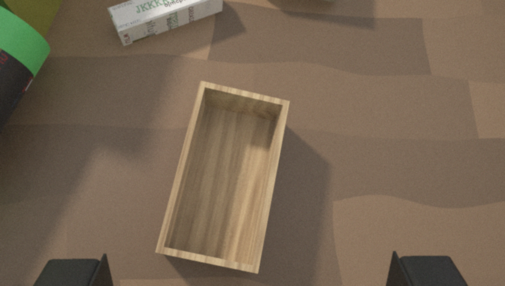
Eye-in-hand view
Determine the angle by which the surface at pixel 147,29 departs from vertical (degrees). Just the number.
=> 0
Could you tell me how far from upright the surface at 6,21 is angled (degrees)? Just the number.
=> 51
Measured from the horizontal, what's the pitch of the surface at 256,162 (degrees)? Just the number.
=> 0
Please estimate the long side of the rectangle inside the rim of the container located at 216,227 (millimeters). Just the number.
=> 70
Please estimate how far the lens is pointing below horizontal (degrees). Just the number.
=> 73
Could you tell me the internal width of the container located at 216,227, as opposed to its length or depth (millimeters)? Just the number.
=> 36
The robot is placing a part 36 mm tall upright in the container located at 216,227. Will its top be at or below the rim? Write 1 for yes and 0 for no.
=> 0
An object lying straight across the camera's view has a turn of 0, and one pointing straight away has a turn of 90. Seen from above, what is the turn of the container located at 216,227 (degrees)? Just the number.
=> 79
